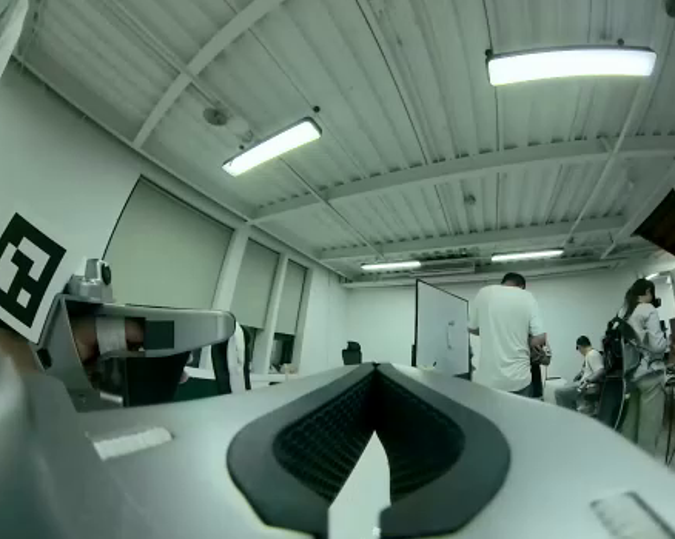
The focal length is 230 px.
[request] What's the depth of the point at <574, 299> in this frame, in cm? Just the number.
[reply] 294
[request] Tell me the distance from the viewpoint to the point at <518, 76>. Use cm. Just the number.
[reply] 81
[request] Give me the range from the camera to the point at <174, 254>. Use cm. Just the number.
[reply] 300
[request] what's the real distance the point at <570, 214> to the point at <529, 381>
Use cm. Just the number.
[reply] 272
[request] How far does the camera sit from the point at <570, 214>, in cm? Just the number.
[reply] 220
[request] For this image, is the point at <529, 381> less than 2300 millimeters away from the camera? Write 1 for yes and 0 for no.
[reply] 1
